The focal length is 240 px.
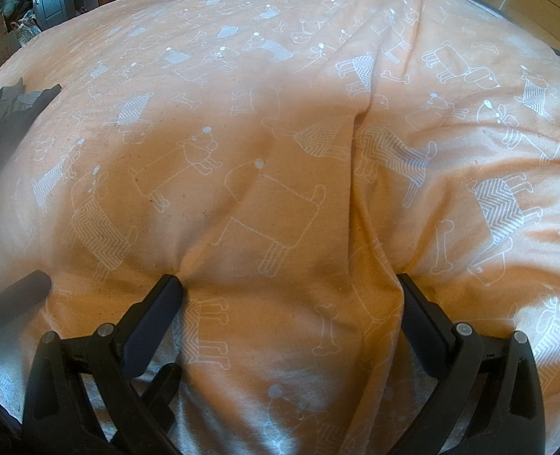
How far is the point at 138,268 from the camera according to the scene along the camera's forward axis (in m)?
0.120

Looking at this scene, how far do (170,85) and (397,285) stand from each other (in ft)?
0.708

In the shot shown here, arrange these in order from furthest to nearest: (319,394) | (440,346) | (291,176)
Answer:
(291,176) > (319,394) > (440,346)

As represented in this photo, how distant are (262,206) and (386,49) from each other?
18.8 cm

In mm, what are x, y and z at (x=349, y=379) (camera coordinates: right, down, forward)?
(33, 73, 95)

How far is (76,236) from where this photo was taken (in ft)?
0.373

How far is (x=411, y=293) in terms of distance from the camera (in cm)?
9.4

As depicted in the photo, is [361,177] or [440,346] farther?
[361,177]

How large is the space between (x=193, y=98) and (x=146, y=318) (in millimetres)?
150

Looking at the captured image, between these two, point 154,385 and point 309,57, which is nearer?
point 154,385

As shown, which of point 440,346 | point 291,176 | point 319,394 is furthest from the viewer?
point 291,176

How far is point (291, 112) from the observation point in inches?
5.84

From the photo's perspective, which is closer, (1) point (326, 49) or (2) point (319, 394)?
(2) point (319, 394)

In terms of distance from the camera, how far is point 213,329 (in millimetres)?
106

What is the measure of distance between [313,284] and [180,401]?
0.095 metres

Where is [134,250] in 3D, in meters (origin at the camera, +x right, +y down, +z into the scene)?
(-0.085, 0.014, 0.122)

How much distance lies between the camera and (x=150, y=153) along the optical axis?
0.442 ft

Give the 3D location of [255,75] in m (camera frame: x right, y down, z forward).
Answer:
(-0.020, -0.120, 0.162)

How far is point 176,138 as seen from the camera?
5.46 inches

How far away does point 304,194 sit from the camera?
0.123 meters

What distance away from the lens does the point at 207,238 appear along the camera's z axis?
11.9cm

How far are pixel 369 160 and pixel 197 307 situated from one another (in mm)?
123

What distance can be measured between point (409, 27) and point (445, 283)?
0.239 m
